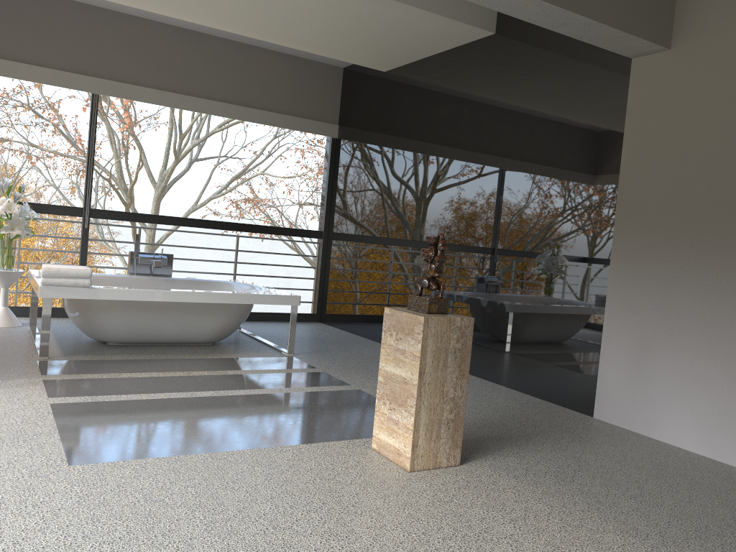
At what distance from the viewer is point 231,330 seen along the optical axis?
17.9 ft

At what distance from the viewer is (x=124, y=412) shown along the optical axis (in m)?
3.33

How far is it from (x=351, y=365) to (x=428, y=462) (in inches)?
90.4

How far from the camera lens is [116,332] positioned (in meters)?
4.94

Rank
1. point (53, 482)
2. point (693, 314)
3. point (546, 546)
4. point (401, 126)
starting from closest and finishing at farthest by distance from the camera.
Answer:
point (546, 546) → point (53, 482) → point (693, 314) → point (401, 126)

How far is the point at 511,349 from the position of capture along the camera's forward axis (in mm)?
4820

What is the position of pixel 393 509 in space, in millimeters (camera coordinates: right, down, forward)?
(97, 910, 2412)

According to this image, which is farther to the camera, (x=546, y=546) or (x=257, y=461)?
(x=257, y=461)

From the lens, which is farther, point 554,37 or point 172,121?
point 172,121

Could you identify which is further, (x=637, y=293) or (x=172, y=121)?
(x=172, y=121)

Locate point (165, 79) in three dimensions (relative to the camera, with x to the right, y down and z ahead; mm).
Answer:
(-2044, -1921, 6438)

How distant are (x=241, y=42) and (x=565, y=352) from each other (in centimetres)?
471

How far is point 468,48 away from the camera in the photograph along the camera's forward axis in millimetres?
5471

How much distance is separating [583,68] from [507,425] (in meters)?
2.47

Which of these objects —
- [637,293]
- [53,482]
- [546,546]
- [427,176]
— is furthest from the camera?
[427,176]

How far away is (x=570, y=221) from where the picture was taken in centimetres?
440

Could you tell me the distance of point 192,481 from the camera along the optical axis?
98.6 inches

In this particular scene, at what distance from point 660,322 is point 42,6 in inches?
229

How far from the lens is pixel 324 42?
19.2ft

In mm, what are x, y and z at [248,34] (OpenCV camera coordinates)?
(-1088, -2140, 5792)

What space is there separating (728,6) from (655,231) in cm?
129

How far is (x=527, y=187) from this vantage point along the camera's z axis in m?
4.78

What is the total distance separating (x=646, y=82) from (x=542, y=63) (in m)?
0.95
